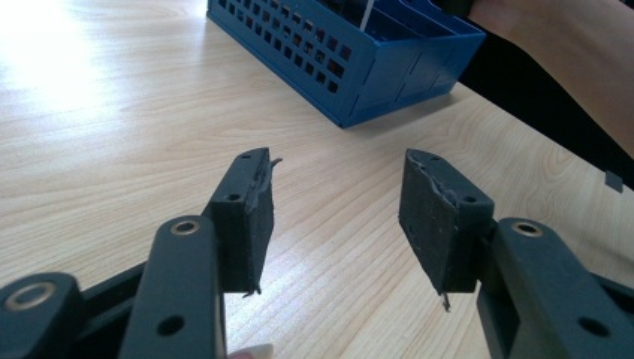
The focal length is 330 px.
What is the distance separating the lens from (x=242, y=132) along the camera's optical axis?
27.5 centimetres

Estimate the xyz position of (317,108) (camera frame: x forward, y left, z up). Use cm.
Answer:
(33.6, -0.1, 7.4)

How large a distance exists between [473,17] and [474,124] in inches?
7.26

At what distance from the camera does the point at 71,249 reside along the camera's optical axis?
0.168 metres

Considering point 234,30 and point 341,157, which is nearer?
point 341,157

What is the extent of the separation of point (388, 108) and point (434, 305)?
226 mm

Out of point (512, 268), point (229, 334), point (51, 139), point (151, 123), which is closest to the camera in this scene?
point (512, 268)

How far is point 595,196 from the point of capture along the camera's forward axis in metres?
0.382

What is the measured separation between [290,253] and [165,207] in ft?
0.274

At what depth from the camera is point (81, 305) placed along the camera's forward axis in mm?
59

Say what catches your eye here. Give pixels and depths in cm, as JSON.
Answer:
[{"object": "rack", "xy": [359, 68], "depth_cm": 28.6}]

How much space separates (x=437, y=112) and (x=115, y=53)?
363 mm

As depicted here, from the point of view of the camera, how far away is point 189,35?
367 mm

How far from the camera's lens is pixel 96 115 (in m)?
0.238

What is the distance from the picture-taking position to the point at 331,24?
0.293 metres

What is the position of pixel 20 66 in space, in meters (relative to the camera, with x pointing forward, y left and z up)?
(0.252, 0.232, 0.088)

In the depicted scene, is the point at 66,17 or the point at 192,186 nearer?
the point at 192,186

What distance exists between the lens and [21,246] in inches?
6.38
